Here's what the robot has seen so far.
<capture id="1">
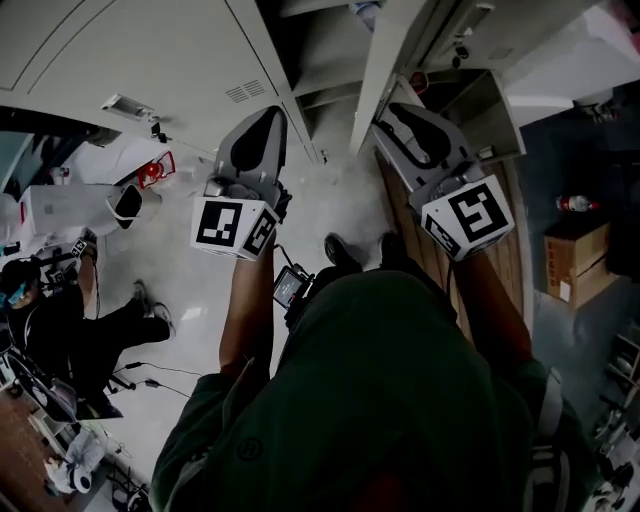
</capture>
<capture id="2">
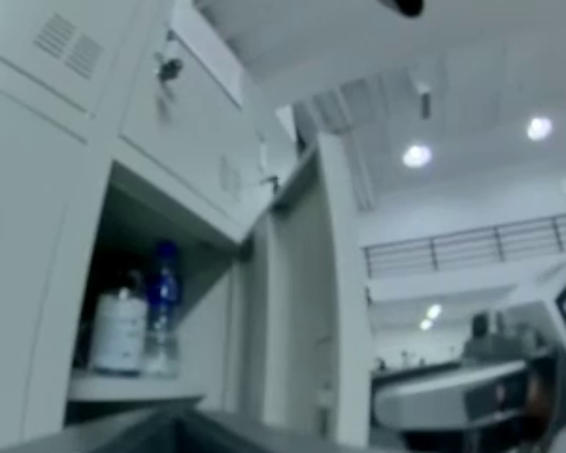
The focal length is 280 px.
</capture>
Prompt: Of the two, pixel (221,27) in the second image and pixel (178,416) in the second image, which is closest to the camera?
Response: Pixel (178,416) in the second image.

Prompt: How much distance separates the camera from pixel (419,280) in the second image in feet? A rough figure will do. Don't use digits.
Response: Twenty-one feet.

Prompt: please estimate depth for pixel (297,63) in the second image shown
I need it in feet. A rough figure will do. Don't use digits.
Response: Five feet.

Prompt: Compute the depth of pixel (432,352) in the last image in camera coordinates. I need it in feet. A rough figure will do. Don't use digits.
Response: Nineteen feet.

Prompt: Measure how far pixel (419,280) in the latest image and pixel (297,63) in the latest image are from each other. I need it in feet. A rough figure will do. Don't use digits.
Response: Twenty feet.

